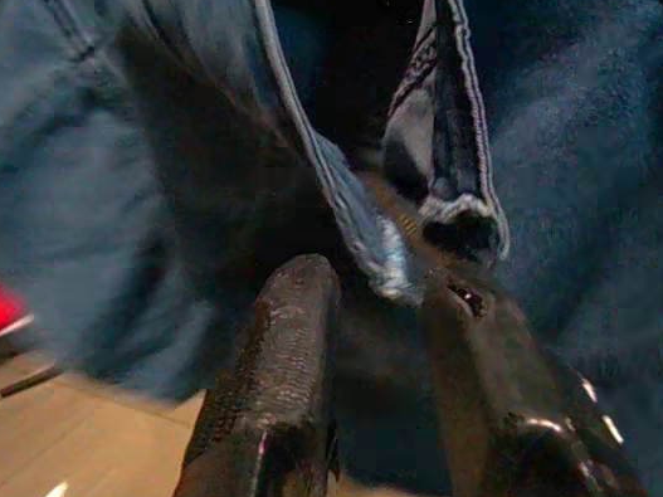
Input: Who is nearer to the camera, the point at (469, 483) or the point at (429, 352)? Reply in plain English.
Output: Pretty sure it's the point at (469, 483).
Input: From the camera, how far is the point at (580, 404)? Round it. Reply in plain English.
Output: I'd say 6 cm.
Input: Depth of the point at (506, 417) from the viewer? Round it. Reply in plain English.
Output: Close to 6 cm.
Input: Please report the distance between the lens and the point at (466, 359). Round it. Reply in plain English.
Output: 7 cm from the camera.
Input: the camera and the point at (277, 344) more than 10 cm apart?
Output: no
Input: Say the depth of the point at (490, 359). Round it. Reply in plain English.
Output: 7 cm.
